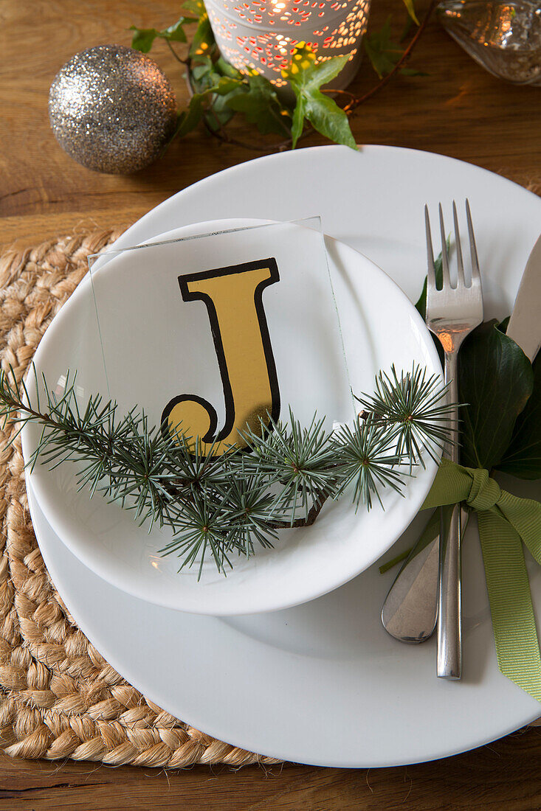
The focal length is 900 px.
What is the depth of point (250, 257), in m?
0.343
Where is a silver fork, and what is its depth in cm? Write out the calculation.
Location: (451, 335)
Opposite edges: (447, 676), (454, 203)
Size in the image = sqrt((454 - 447)^2 + (676 - 203)^2) = 473 px
Actual size ≈ 19.1 cm
Distance from the camera = focal length * actual size / size in the image = 900 * 19.1 / 473 = 36.3 cm
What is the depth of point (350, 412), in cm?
33.5
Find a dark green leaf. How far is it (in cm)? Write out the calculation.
Location: (491, 394)
Opposite edges: (486, 467), (495, 321)
Size in the image = sqrt((495 - 486)^2 + (467 - 321)^2) = 146 px
Actual size ≈ 5.8 cm
Distance from the camera = focal length * actual size / size in the image = 900 * 5.8 / 146 = 35.8 cm
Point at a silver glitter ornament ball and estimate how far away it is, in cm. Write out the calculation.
Location: (112, 108)
Opposite edges: (73, 57), (151, 162)
Size in the image = sqrt((151 - 73)^2 + (162 - 57)^2) = 131 px
Actual size ≈ 6.3 cm
Distance from the camera = focal length * actual size / size in the image = 900 * 6.3 / 131 = 43.3 cm
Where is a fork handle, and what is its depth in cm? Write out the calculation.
Location: (451, 562)
Opposite edges: (449, 676), (455, 350)
Size in the image = sqrt((455 - 449)^2 + (676 - 350)^2) = 326 px
Actual size ≈ 12.5 cm
Distance from the camera = focal length * actual size / size in the image = 900 * 12.5 / 326 = 34.5 cm
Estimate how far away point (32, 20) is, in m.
0.507
